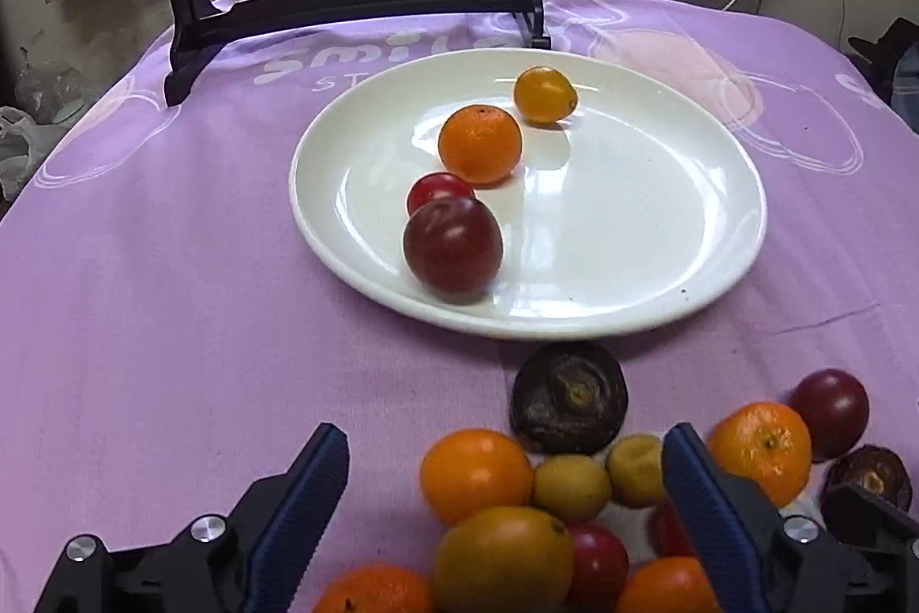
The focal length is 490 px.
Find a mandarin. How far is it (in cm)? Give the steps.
Location: (480, 144)
Edges: (437, 146), (523, 146)
Size in pixels = 523 - 437 = 86 px
Real size ≈ 4.5 cm
Depth = focal length × real size / size in pixels = 490 × 4.5 / 86 = 25.6 cm
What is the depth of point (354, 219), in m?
0.238
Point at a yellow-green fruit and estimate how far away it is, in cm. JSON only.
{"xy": [504, 569], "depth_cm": 11.2}
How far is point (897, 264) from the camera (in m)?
0.252
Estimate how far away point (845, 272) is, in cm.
24.6
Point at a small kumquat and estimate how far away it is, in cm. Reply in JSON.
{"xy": [545, 95], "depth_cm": 28.2}
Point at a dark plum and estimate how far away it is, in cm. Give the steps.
Location: (452, 245)
Edges: (403, 248), (503, 248)
Size in pixels = 503 - 403 = 100 px
Real size ≈ 4.0 cm
Depth = focal length × real size / size in pixels = 490 × 4.0 / 100 = 19.6 cm
